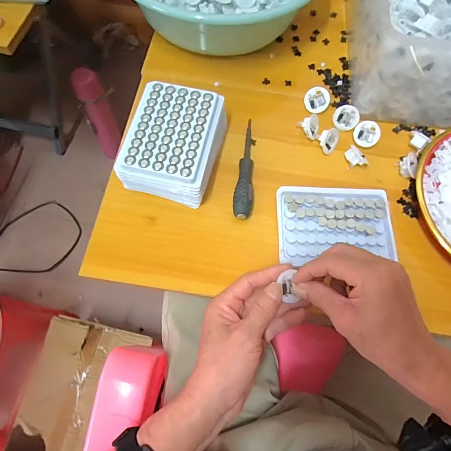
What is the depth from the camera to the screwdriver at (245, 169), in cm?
41.4
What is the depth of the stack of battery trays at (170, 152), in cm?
39.8
